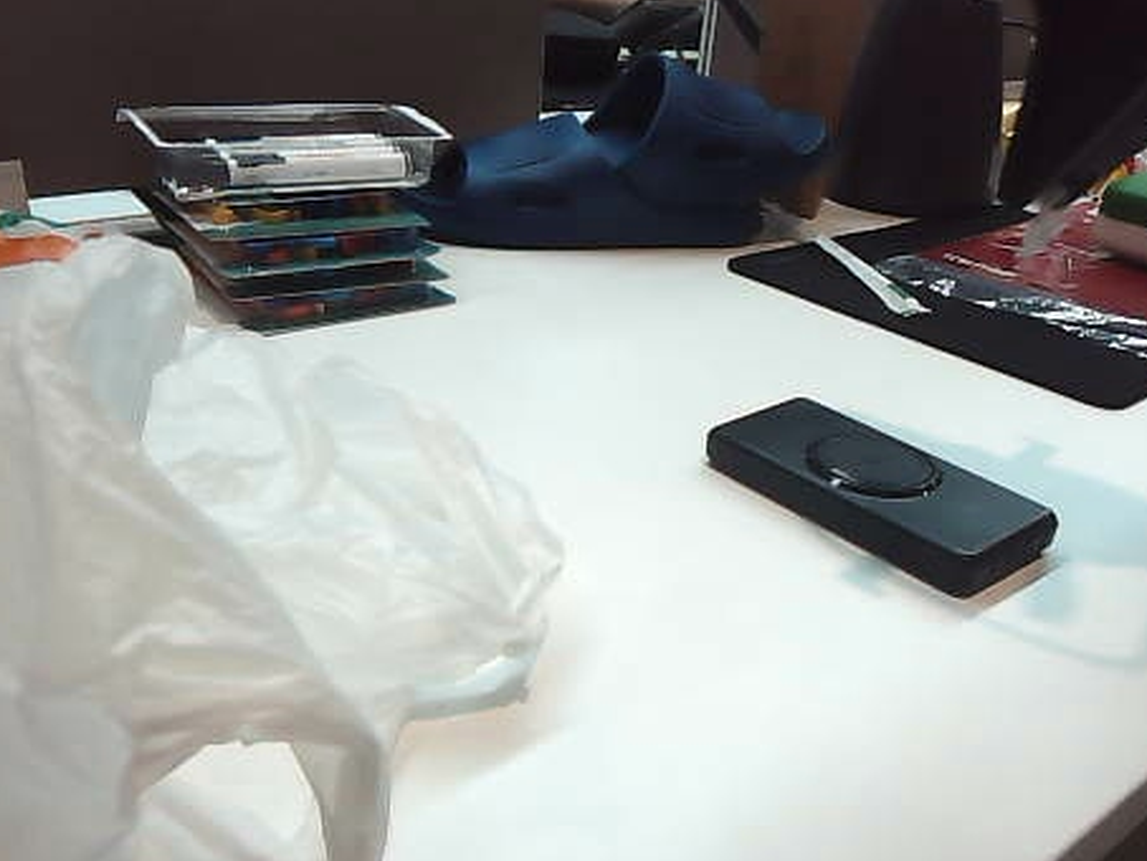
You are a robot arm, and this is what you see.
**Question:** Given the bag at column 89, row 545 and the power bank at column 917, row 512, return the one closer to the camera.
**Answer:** The bag.

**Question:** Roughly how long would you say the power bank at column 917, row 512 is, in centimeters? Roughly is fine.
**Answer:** 14 centimeters end to end.

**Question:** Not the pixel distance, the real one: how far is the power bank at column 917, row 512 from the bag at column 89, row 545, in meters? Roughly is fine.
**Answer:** 0.34 meters

